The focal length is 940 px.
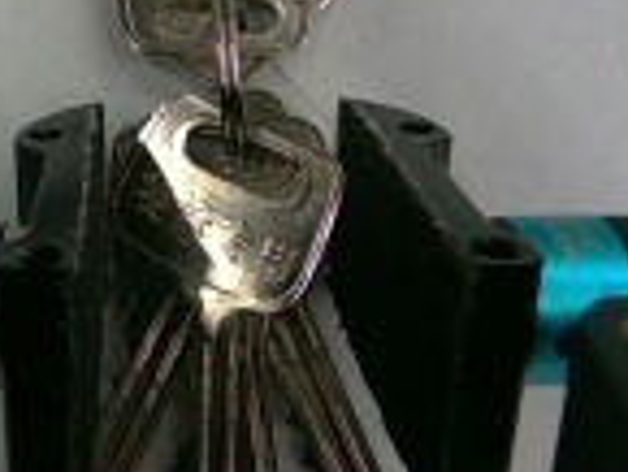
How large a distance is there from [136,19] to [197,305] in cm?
3.9

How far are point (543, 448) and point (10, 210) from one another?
2.57 inches

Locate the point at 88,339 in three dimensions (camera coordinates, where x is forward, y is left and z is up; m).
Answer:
(0.075, 0.018, -0.008)

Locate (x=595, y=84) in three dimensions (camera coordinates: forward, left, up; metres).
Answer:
(0.123, -0.033, 0.019)

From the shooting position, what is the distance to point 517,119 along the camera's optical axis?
0.120 metres

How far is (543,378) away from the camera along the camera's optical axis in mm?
81

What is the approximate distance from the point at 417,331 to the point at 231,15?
48 millimetres

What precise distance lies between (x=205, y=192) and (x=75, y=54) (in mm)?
35

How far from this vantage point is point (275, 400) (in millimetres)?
110

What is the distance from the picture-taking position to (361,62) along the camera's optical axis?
0.118 meters

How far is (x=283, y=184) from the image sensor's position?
3.59 inches

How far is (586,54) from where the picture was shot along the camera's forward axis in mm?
123

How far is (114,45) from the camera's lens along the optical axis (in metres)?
0.113

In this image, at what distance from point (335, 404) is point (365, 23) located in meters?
0.046

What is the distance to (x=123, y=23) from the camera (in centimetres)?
11.1

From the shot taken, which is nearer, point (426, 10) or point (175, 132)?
point (175, 132)

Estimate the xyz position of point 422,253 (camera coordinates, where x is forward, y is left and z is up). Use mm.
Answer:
(79, -8, -1)

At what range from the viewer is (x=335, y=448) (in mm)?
110
